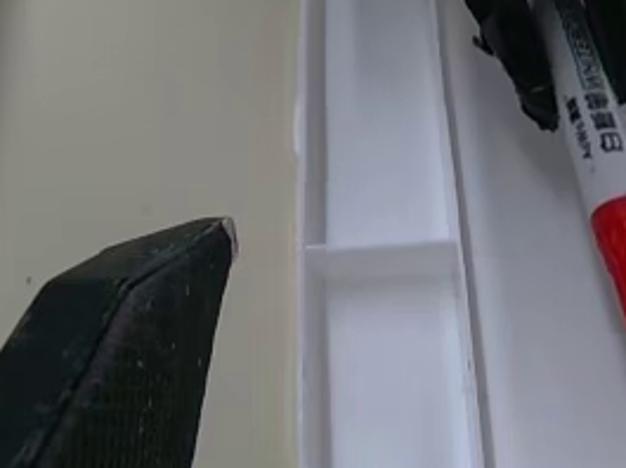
Q1. Is the spot at (348, 388) less than 10 centimetres out from the lens? Yes or no?
A1. no

Q2. From the camera, how far is the spot at (624, 256), in cm? Don't use digits.
A2. nineteen centimetres

Q3. I want to know how far the spot at (471, 362) is from the camera. Give it in cm. Don't use digits.
A3. twenty-one centimetres

Q4. Estimate the true distance between the spot at (355, 31) and the spot at (471, 362). Give it in cm. Don't use digits.
A4. eleven centimetres

Q5. Estimate the extra distance from the camera to the spot at (31, 112) compared with the spot at (537, 398). Give it in cm. Don't use digits.
A5. six centimetres

Q6. Which has more distance from the camera: the spot at (251, 374) or the spot at (355, 31)?
A6. the spot at (355, 31)

